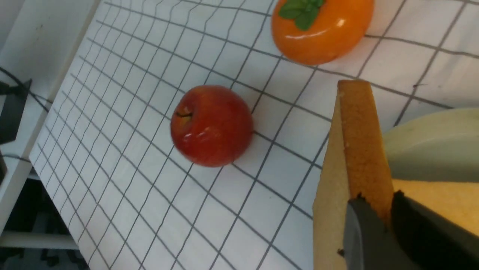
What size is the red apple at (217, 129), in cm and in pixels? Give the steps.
Physical size ≈ 7.7 cm
Edge pixels: (178, 104), (246, 148)
Size in pixels = √((246 - 178)² + (148 - 104)²) = 81 px
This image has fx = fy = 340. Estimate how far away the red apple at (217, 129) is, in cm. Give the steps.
Distance from the camera = focal length × physical size / size in pixels = 340 × 7.7 / 81 = 32.3 cm
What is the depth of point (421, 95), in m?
0.26
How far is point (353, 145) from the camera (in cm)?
13.8
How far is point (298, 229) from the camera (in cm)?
29.3
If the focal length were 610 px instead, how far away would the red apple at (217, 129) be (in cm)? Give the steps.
Distance from the camera = focal length × physical size / size in pixels = 610 × 7.7 / 81 = 58.0 cm
